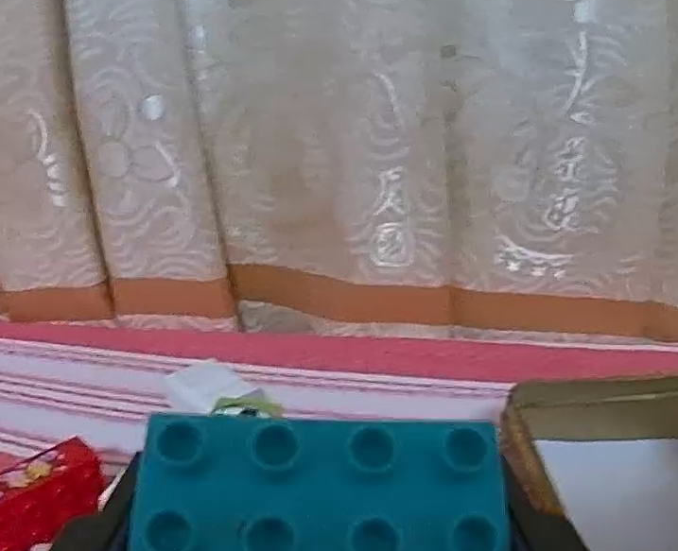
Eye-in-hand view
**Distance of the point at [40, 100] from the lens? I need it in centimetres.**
The point at [40, 100] has a depth from the camera of 33.1 centimeters.

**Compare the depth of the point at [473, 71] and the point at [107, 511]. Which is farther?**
Of the pair the point at [473, 71] and the point at [107, 511], the one farther out is the point at [473, 71].

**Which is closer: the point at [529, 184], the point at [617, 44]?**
Depth-wise, of the point at [529, 184] and the point at [617, 44], the nearer is the point at [617, 44].

